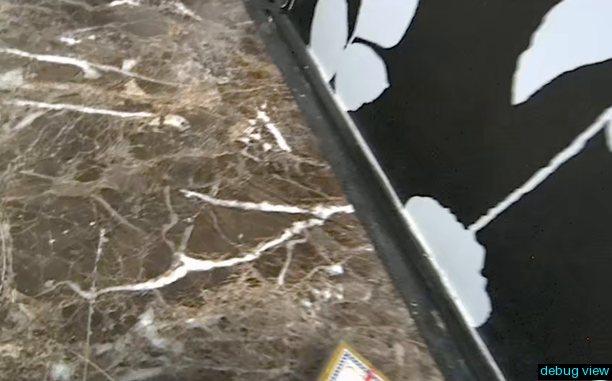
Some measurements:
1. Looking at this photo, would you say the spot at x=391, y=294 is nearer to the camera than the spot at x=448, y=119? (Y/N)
Y
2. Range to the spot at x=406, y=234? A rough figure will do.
340 mm
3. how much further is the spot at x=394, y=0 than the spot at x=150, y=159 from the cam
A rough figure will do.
153 mm
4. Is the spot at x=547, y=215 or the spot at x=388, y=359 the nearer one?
the spot at x=388, y=359
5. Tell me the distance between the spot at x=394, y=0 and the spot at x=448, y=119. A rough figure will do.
111 mm
